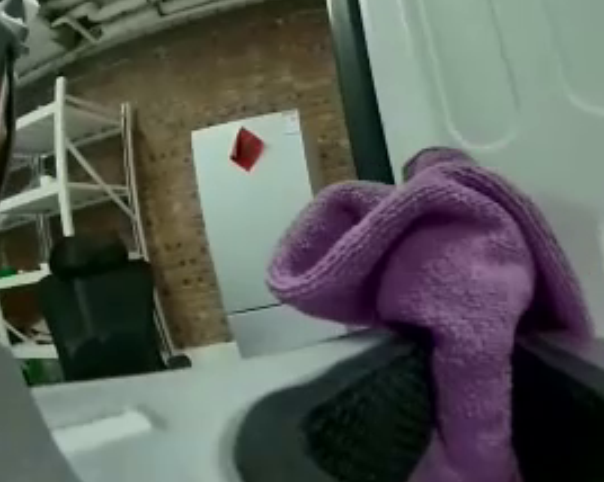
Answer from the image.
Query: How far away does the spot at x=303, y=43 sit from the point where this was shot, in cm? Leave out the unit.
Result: 197.8
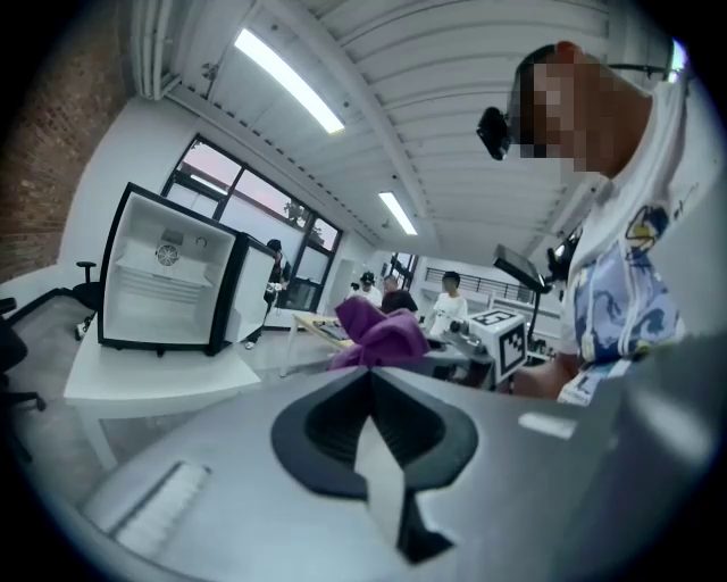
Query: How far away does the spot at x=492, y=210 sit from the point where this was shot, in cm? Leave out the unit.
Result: 197.2
